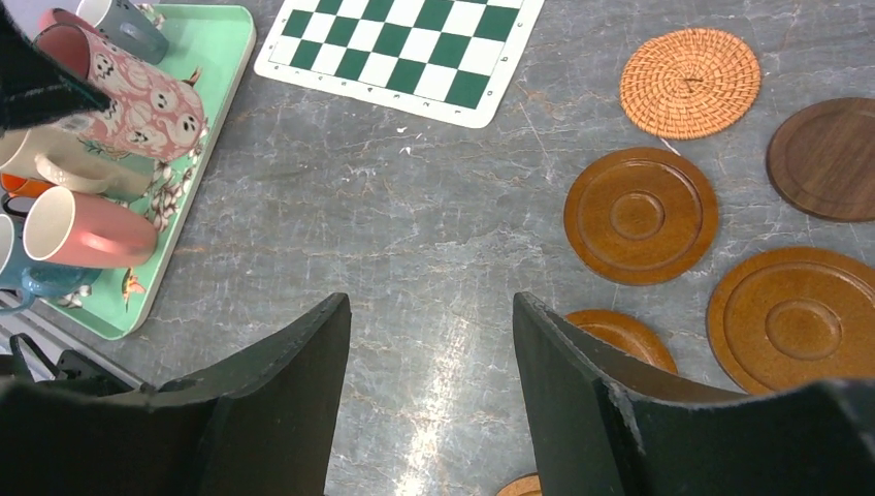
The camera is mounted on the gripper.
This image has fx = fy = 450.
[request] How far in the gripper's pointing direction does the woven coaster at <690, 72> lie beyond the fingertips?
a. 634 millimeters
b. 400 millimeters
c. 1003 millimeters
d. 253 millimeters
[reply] d
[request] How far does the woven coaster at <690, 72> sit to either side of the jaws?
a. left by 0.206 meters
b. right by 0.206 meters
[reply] b
